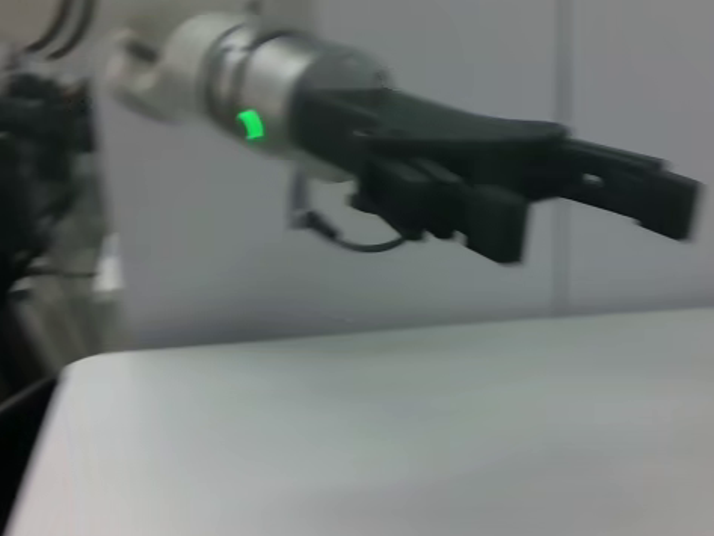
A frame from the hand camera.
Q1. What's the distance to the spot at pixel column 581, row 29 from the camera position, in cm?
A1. Approx. 79.4 cm.

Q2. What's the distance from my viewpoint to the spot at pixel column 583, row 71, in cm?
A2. Approx. 80.3 cm.

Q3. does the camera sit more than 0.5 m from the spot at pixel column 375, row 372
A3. Yes.

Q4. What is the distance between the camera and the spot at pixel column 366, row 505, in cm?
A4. Approx. 49.9 cm.

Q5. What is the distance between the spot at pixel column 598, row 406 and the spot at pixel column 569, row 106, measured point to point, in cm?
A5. Approx. 30.4 cm.

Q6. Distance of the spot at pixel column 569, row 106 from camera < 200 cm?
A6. Yes.

